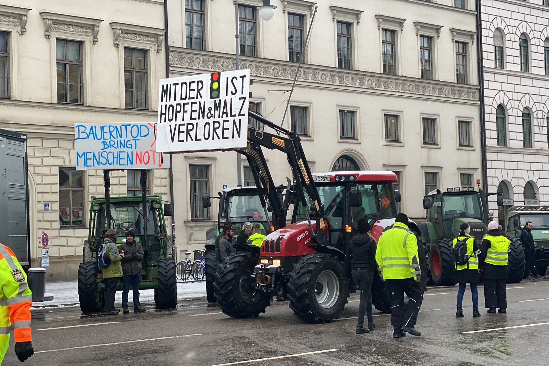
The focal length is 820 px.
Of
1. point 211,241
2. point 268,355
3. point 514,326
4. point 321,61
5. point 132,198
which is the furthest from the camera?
point 321,61

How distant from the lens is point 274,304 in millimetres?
18438

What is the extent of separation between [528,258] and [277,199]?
1330cm

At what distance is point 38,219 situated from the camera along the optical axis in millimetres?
27906

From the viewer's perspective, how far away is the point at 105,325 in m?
14.5

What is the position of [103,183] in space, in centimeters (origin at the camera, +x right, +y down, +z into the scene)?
(-617, 3, 2942)

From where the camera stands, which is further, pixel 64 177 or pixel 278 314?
pixel 64 177

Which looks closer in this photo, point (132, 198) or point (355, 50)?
point (132, 198)

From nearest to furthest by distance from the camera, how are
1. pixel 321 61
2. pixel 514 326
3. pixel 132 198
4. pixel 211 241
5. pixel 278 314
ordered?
pixel 514 326
pixel 278 314
pixel 132 198
pixel 211 241
pixel 321 61

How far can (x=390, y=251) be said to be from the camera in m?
12.1

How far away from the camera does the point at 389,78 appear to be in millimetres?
38500

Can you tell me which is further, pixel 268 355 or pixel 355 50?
pixel 355 50

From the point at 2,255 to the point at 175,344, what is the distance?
18.8ft

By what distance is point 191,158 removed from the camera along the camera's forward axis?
3203 centimetres

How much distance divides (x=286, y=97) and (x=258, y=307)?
20442mm

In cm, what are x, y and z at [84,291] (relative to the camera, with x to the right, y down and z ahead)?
(-401, 229, 1725)

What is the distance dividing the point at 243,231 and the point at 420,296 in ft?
21.1

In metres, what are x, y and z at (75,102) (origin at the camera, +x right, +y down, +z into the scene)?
(-7.12, -2.90, 29.31)

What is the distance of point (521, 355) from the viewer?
1012cm

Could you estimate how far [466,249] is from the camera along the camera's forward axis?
48.5 ft

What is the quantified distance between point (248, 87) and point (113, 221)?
6.02 metres

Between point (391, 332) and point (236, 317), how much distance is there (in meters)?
3.44

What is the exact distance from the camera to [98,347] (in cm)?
1155
